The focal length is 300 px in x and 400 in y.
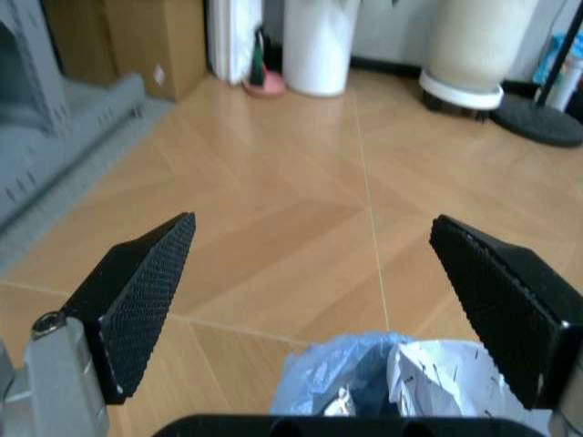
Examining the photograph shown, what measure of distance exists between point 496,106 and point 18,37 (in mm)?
1876

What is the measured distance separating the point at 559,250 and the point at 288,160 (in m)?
0.836

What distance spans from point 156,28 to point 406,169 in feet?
3.483

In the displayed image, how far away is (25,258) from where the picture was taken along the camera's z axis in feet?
2.238

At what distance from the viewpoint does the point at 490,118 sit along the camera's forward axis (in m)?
1.511

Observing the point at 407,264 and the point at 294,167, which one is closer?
the point at 407,264

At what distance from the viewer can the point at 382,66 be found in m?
1.897

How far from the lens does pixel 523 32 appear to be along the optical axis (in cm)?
128.6

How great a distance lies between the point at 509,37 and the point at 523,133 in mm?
334

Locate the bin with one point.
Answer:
(351, 383)

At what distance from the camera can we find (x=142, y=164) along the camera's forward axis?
97.1 centimetres

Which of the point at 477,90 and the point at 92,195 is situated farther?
the point at 477,90

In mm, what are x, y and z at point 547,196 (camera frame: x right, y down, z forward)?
(905, -63, 1047)

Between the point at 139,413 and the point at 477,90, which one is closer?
the point at 139,413

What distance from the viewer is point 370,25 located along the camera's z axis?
181.8cm

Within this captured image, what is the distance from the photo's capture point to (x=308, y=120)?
1299 millimetres

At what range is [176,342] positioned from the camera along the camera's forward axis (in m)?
0.571

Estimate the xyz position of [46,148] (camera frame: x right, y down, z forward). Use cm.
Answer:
(-64.0, -14.0, 77.7)
